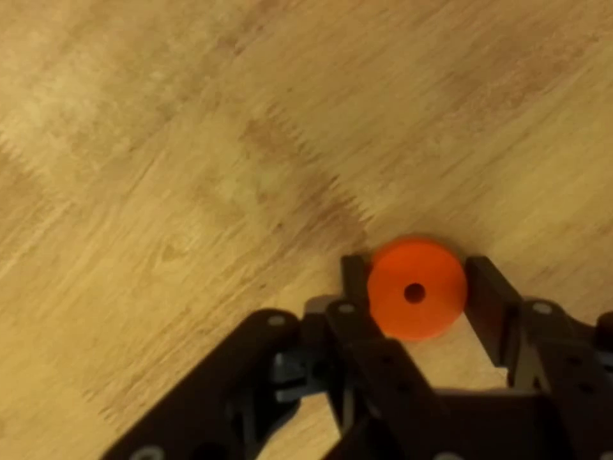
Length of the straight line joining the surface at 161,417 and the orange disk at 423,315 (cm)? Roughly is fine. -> ~10 cm
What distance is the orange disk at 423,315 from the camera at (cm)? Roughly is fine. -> ~16 cm
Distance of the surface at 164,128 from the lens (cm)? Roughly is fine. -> ~17 cm
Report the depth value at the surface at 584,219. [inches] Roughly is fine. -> ~6 in
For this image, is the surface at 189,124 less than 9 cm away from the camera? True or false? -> false
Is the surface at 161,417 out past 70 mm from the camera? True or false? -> true
